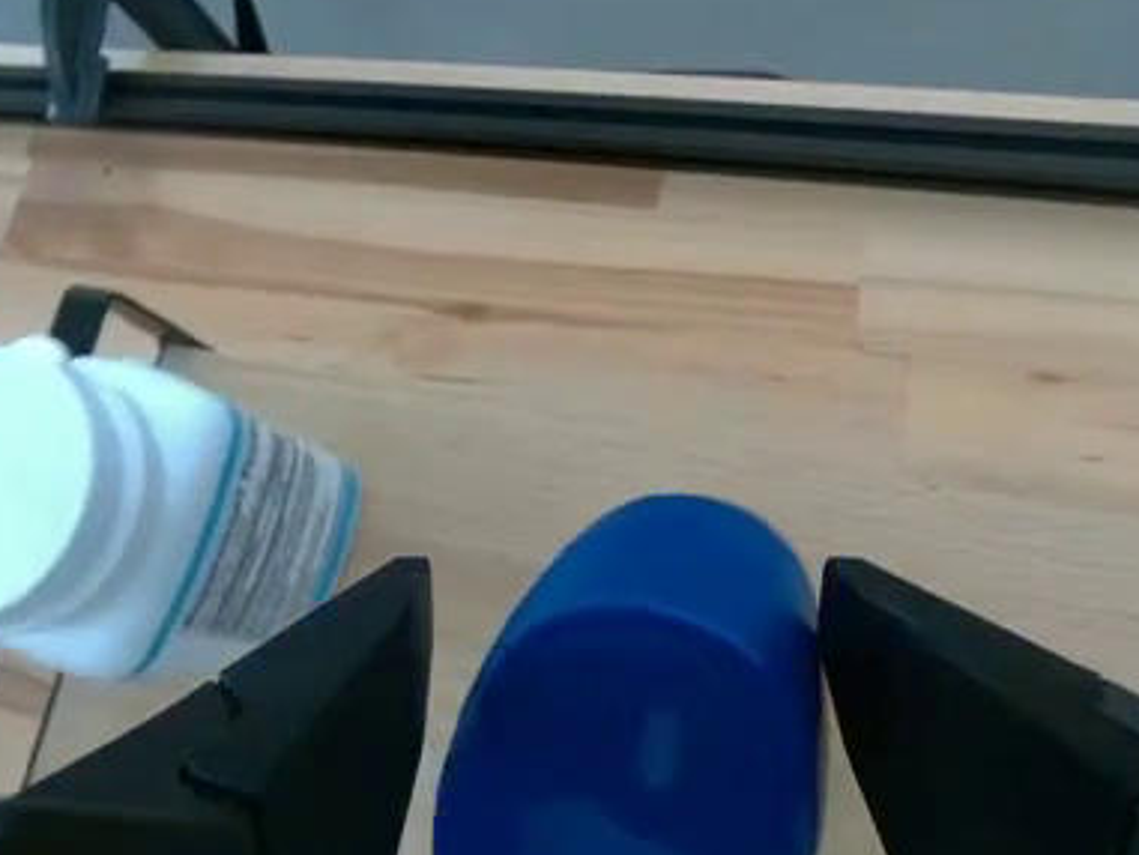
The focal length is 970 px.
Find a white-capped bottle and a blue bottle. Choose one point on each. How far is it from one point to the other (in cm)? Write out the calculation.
White-capped bottle: pixel (97, 521), depth ≈ 13.6 cm
Blue bottle: pixel (629, 778), depth ≈ 9.2 cm
Offset across the image ≈ 7.4 cm
Depth offset = 13.6 − 9.2 = 4.4 cm
Straight-line distance = √(offset across the image² + depth offset²) = √(7.4² + 4.4²) = 8.6 cm
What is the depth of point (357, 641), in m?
0.08
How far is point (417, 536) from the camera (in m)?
0.36
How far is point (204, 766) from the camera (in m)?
0.06
